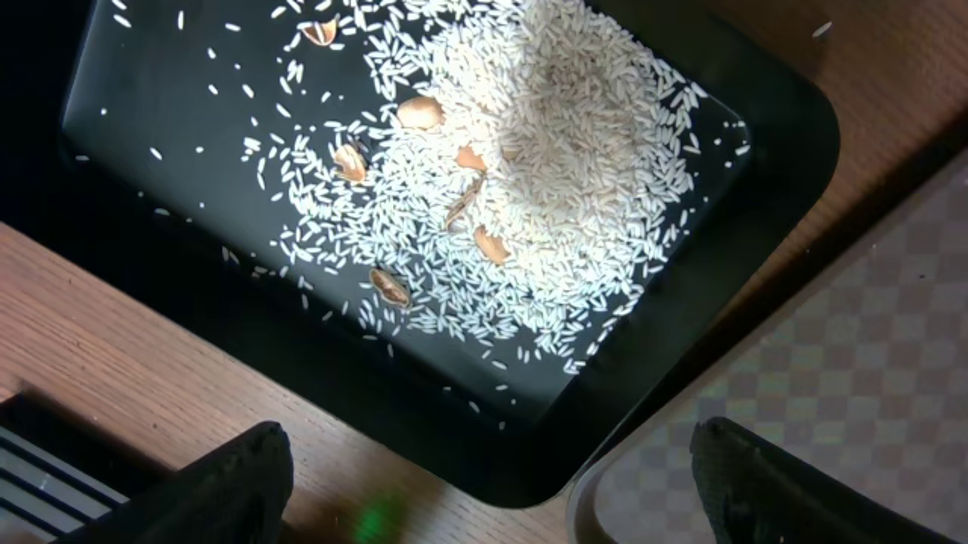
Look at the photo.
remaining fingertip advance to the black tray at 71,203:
4.8 in
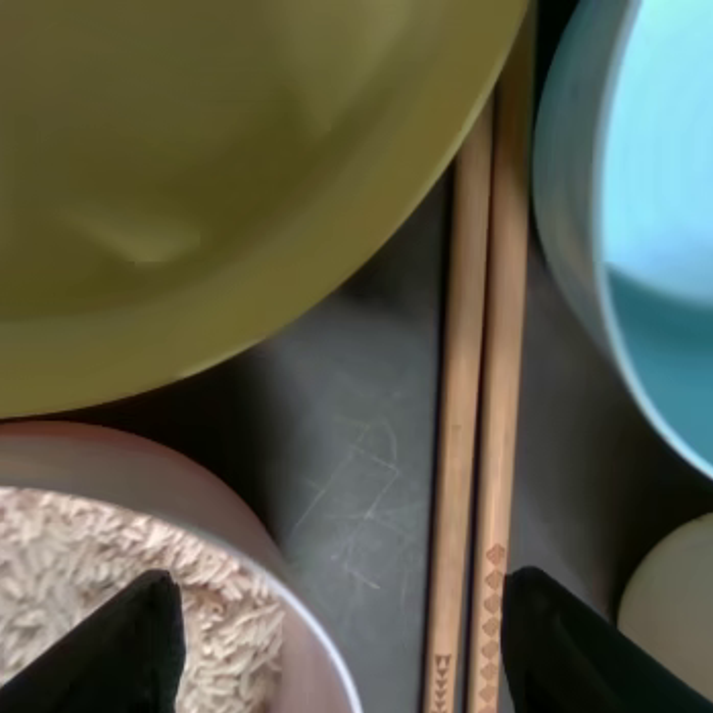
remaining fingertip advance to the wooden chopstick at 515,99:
2.5 in
